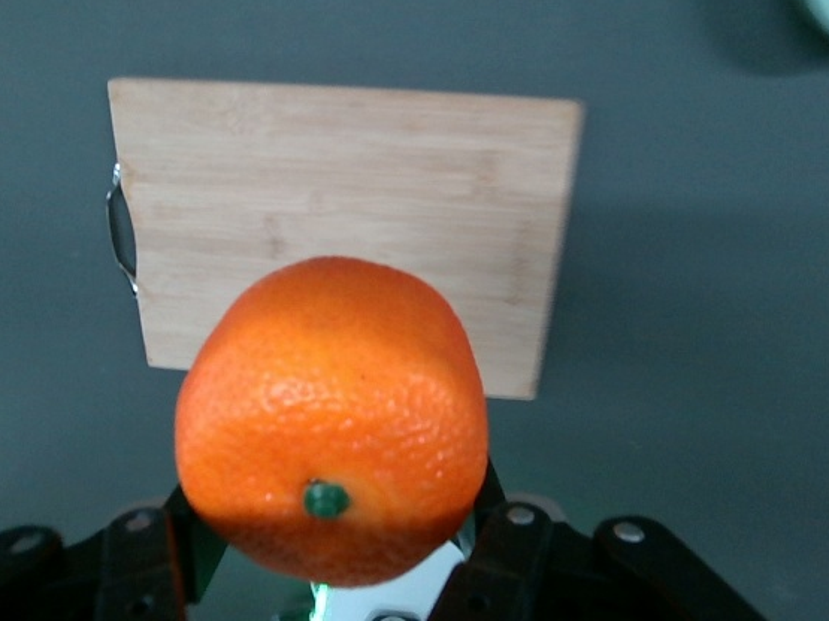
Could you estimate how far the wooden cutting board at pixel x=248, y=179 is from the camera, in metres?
0.428 metres
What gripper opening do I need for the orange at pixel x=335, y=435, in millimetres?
64 millimetres
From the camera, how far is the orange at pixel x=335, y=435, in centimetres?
10.5 centimetres
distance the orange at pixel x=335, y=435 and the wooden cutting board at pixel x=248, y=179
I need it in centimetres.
34.9 centimetres
